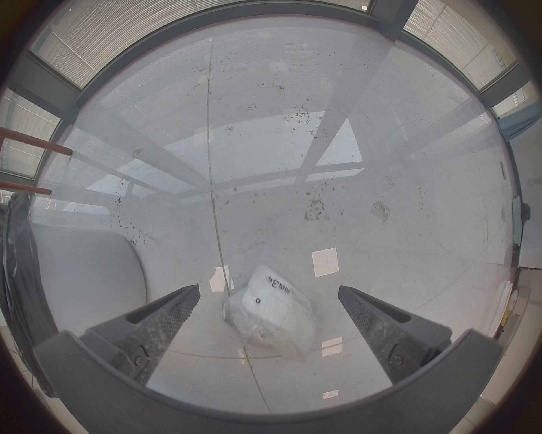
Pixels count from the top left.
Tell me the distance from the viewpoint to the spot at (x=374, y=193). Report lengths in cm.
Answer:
about 20.2 cm
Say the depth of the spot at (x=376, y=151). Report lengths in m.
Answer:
about 0.205 m
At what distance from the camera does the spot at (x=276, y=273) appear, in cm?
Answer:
about 19.9 cm
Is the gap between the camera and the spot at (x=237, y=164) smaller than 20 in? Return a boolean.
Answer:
true
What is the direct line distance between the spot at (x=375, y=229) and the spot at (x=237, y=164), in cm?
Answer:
about 23.6 cm
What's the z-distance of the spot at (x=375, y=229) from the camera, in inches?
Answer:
about 7.9 in
